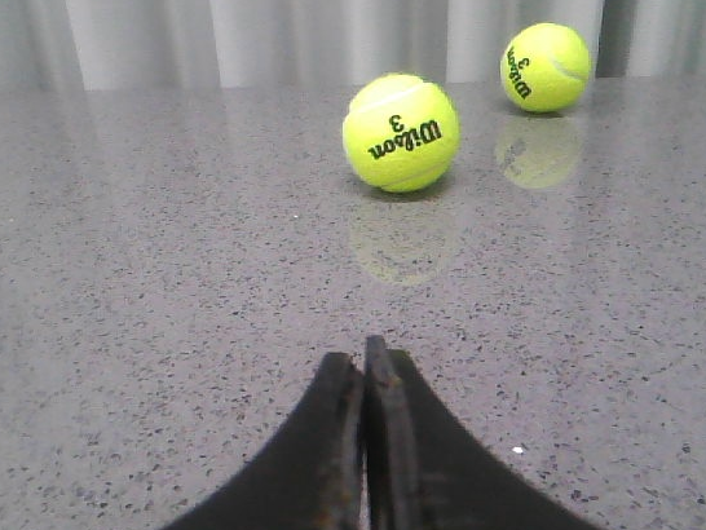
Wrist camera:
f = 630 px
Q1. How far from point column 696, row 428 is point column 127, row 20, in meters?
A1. 0.610 meters

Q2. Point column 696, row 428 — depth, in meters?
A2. 0.199 meters

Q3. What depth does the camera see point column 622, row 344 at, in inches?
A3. 9.4 inches

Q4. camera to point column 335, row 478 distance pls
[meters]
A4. 0.076 meters

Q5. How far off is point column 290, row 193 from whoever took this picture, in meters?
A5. 0.387 meters

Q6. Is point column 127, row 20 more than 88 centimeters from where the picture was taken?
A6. no

